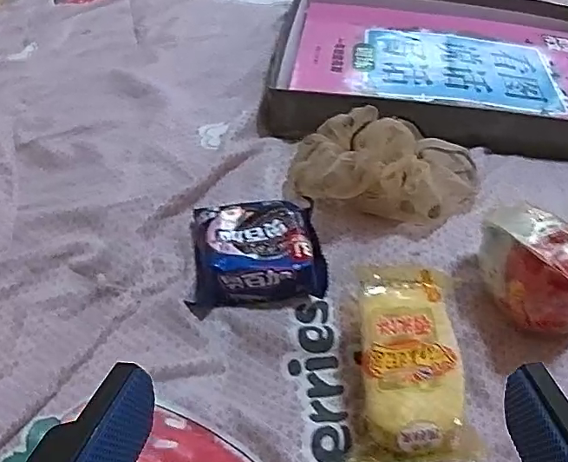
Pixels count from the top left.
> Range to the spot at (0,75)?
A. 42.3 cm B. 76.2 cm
A
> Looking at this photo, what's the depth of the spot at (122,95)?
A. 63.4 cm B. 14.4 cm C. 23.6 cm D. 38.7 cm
D
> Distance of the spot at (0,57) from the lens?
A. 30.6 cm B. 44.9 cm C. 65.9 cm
B
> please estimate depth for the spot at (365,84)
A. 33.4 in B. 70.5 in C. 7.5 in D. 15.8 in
D
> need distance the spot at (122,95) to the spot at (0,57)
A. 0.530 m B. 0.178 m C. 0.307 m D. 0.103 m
B
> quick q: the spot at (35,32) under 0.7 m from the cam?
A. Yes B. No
A
